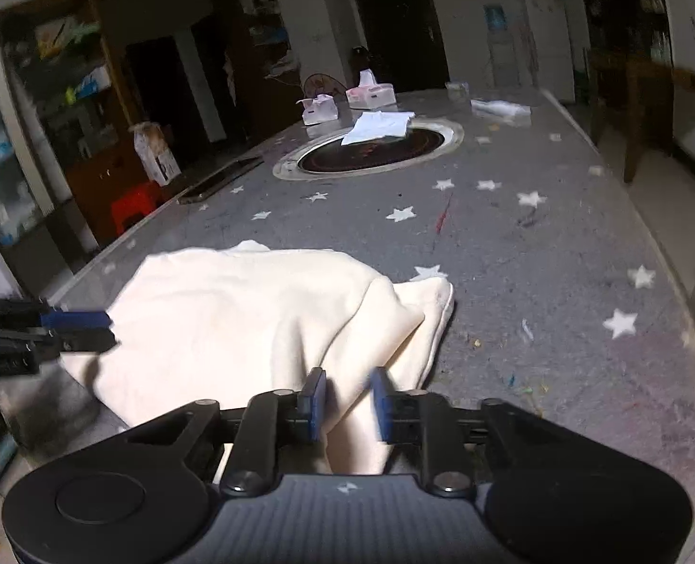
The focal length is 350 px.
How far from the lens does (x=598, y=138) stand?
2188 mm

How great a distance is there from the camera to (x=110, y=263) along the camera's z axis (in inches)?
16.70

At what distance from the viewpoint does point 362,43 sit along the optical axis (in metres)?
4.047

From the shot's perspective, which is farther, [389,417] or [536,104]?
[536,104]

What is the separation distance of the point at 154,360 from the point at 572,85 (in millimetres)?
4799

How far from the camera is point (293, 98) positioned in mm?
3828

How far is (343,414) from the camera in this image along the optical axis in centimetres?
13.1

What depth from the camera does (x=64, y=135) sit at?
1603 millimetres

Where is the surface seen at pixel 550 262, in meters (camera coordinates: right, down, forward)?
(0.142, -0.015, 0.217)

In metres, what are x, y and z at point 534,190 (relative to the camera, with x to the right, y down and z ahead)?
(0.184, -0.092, 0.306)

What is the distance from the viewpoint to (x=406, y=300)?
7.38 inches

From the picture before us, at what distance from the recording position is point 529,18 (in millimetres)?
2842

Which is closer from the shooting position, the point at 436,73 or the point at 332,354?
the point at 332,354

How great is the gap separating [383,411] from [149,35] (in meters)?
5.435

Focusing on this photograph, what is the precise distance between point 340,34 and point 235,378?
183.55 inches

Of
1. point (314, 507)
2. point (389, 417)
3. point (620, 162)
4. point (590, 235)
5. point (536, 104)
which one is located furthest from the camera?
point (620, 162)

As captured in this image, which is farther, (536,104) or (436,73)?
(436,73)

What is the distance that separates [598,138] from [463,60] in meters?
2.468

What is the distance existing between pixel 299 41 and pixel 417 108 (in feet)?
12.811

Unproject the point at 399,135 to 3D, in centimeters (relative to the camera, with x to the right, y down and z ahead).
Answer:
(9.0, -25.3, 56.6)

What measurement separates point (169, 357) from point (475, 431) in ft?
0.601

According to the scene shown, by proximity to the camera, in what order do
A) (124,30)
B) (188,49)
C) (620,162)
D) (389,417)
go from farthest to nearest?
(188,49) > (124,30) > (620,162) > (389,417)

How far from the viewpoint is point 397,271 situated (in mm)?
250
